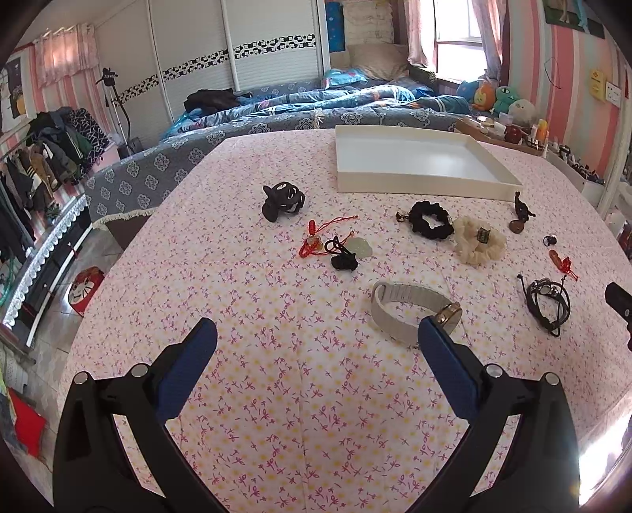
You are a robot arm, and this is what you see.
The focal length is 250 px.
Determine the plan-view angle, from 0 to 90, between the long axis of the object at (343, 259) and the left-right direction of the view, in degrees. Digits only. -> 67
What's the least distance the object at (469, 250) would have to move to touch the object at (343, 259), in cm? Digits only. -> 11.3
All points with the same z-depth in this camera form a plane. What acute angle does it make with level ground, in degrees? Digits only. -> 44
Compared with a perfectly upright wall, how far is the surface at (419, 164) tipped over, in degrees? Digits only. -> 89
